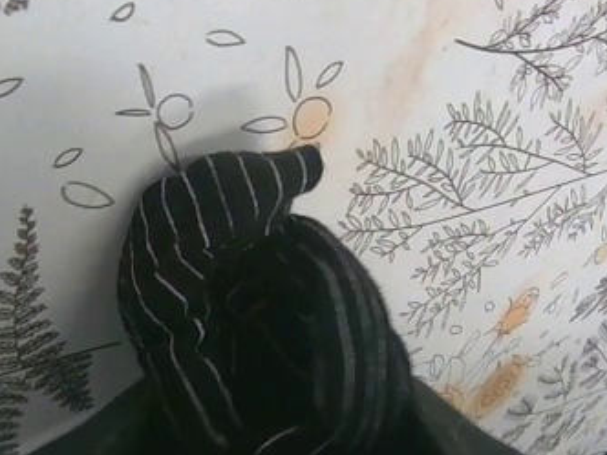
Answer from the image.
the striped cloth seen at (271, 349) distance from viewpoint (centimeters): 12
